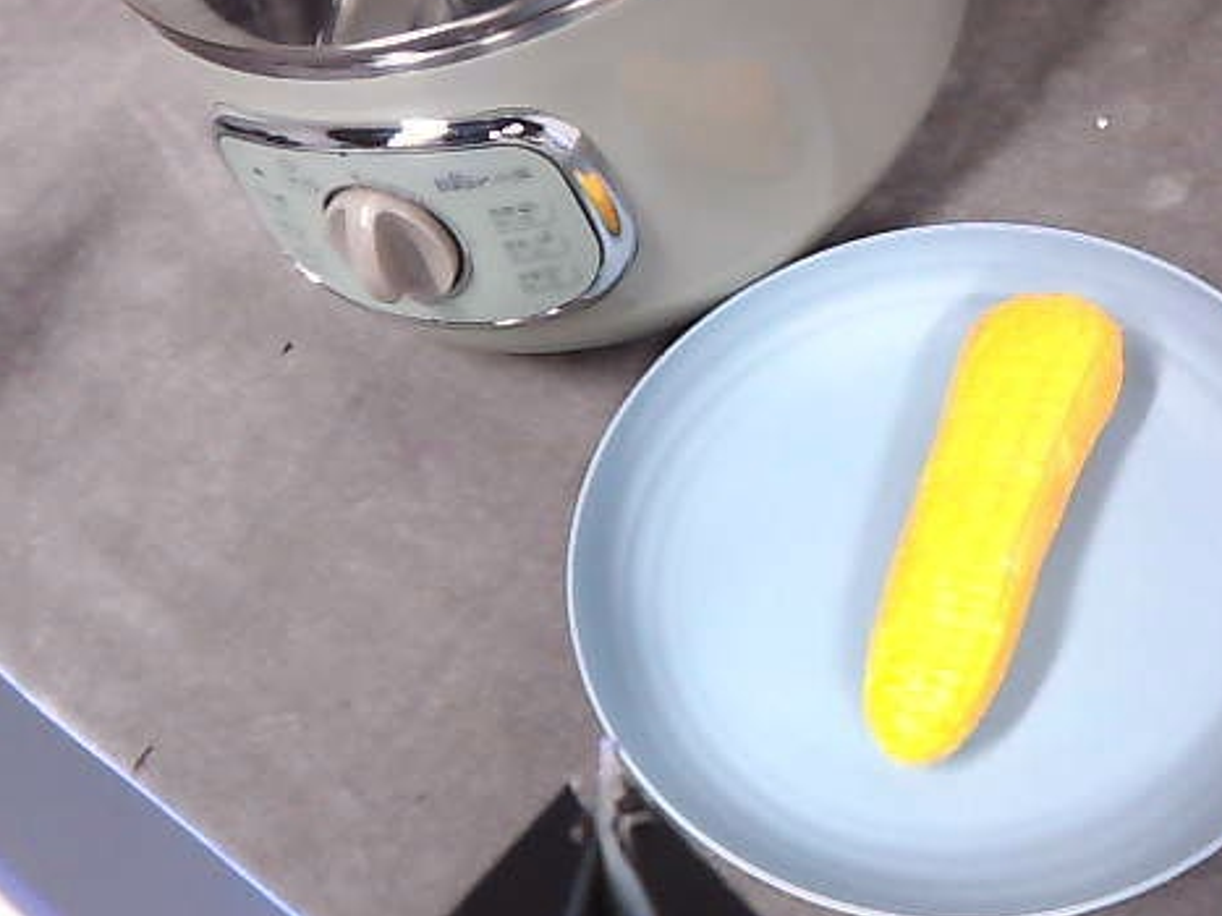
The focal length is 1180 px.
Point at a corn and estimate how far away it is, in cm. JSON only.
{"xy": [1037, 378], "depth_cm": 30.0}
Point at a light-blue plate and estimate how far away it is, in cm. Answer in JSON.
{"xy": [1189, 650], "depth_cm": 29.8}
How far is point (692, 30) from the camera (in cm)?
28.4
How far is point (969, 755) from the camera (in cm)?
30.3
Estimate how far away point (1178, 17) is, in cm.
38.3
